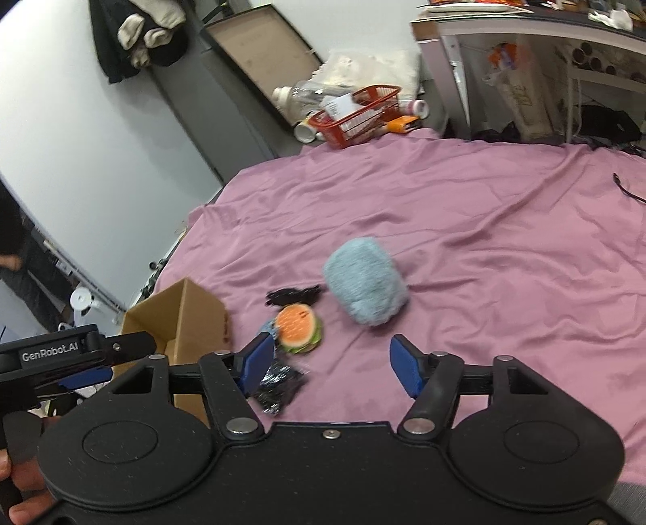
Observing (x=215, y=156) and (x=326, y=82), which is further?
(x=215, y=156)

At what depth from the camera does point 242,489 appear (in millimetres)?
38

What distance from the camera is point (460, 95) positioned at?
0.525 meters

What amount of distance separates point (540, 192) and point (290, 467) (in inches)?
16.75

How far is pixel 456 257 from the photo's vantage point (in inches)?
12.31

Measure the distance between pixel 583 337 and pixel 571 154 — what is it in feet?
0.961

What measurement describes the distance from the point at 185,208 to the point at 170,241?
206 millimetres

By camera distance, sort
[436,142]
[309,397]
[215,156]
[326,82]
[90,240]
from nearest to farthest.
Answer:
[309,397]
[436,142]
[326,82]
[90,240]
[215,156]

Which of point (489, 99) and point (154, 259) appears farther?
point (154, 259)

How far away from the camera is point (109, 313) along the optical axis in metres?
1.179

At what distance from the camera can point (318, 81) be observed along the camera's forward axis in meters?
0.740

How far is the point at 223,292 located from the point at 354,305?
0.884 ft

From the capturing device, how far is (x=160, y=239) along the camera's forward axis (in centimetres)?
140.5

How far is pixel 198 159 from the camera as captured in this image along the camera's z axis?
1540 mm

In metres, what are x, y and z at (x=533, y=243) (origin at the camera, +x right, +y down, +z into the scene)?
(0.233, -0.025, 0.291)

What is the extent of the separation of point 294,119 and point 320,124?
0.724 feet

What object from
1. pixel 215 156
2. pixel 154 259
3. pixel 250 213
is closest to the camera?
pixel 250 213

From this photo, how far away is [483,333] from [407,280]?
0.338 ft

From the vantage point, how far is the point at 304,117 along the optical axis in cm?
77.0

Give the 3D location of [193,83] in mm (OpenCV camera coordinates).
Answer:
(-661, -873, 1144)

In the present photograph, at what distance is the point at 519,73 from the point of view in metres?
0.526

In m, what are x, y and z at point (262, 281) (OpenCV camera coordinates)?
(-0.102, 0.023, 0.440)
